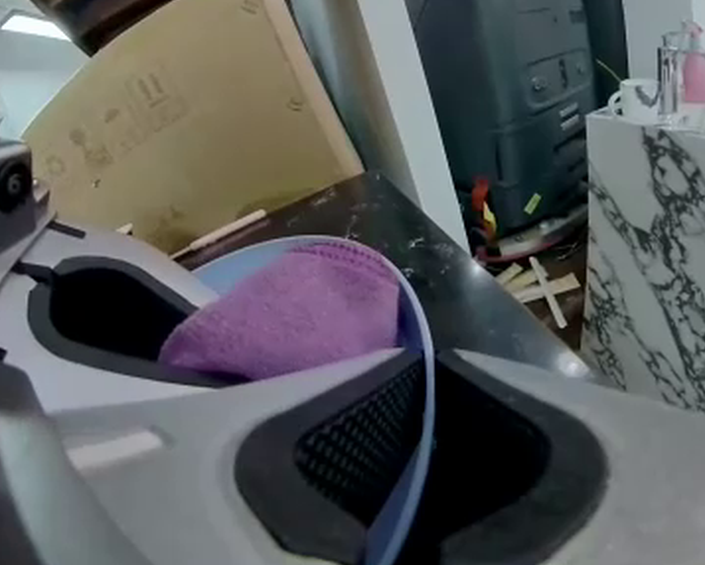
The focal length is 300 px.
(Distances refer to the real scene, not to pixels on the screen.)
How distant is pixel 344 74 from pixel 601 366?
1.22 metres

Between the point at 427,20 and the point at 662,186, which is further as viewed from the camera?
the point at 427,20

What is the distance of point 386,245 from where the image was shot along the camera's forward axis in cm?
24.5

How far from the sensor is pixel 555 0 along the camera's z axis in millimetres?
437

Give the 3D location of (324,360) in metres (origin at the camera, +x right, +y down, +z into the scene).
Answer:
(-0.010, 0.028, 0.112)

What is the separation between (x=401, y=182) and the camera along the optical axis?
28.96 inches

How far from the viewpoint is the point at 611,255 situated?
0.52 metres

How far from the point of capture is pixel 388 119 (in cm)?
59.6

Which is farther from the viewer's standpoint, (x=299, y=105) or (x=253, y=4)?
(x=299, y=105)

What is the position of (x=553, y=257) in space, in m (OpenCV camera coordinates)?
(0.614, -0.052, 0.789)

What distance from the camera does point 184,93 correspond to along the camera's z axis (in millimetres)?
292

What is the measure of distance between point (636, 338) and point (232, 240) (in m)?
0.88

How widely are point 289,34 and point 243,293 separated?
0.32 m

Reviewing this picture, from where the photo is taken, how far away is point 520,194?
28.58 inches

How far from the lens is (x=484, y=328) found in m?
0.15

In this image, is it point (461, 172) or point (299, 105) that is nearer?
point (299, 105)

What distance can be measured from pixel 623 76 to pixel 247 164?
1.19m

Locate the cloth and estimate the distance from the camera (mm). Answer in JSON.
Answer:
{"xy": [295, 311], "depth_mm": 114}
